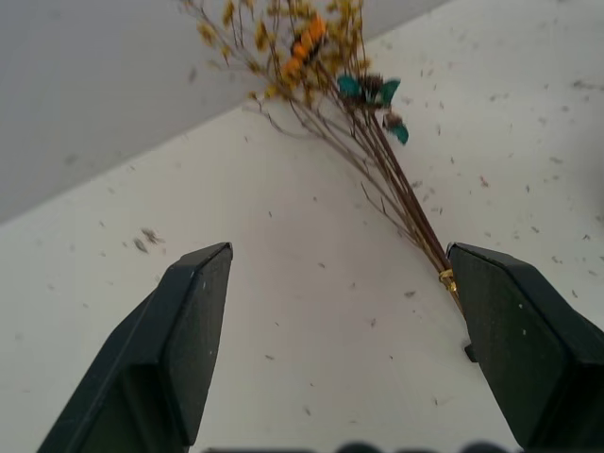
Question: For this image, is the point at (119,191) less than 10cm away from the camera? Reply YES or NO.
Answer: NO

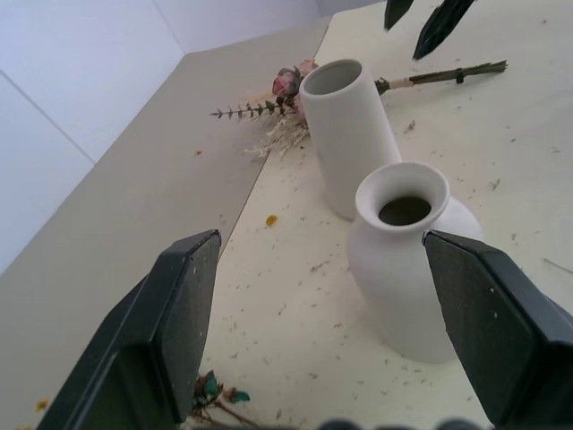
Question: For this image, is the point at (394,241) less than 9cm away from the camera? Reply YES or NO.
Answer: NO

